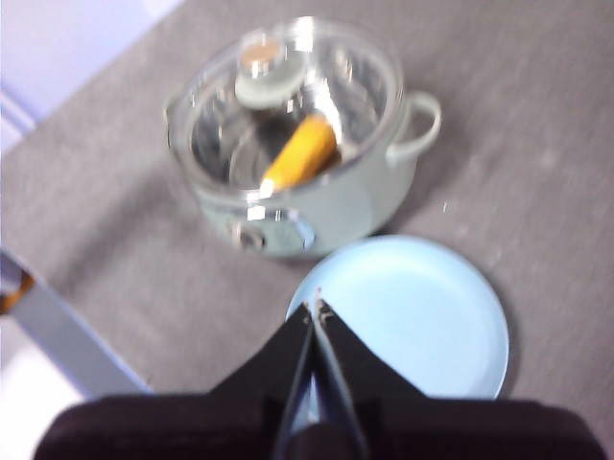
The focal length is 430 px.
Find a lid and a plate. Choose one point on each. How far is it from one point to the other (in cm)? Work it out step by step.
Lid: pixel (291, 71), depth ≈ 39.0 cm
Plate: pixel (414, 301), depth ≈ 41.9 cm
Difference in the image plane ≈ 24.3 cm
Depth difference = 41.9 - 39.0 = 2.9 cm
Total distance = √(difference in the image plane² + depth difference²) = √(24.3² + 2.9²) = 24.5 cm
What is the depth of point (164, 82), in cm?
73.2
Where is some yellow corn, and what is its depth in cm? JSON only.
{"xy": [310, 148], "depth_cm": 45.6}
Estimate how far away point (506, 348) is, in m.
0.364
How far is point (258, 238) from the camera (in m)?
0.409
